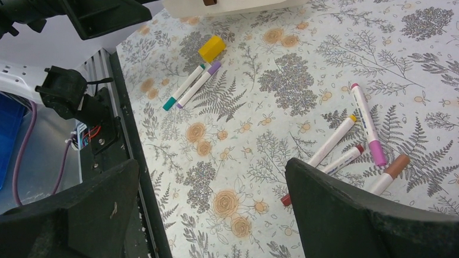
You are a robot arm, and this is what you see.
Wedging a spacer between the brown end cap at column 398, row 165 and the yellow block at column 213, row 47, should it be placed just left or right of the yellow block at column 213, row 47 in the image?
right
To push the brown end cap at column 398, row 165 toward the yellow block at column 213, row 47, which side of the brown end cap at column 398, row 165 does my hand go on, left or right, from the camera's view?
right
Suppose someone stood far beyond both objects, looking straight back toward the camera. Which would be farther from them, the purple marker at column 217, row 65 or the brown end cap at column 398, row 165?
the brown end cap
In top-left-origin pixel coordinates, is the y of the teal marker at column 199, row 69 minus the y of the brown end cap at column 398, row 165 negative or positive?
negative
